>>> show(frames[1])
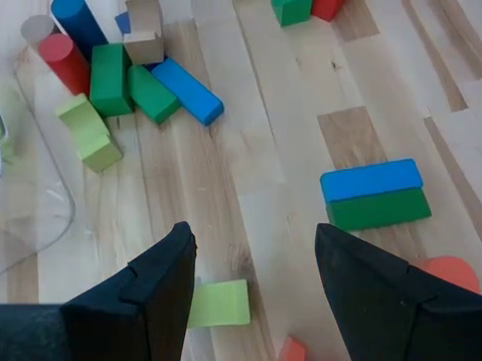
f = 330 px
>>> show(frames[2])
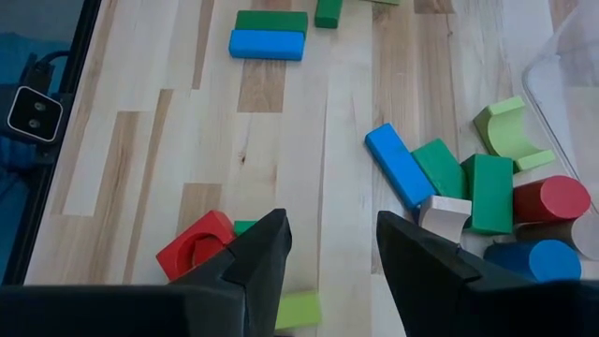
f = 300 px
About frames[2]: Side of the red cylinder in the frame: right.
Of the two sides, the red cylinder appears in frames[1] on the left.
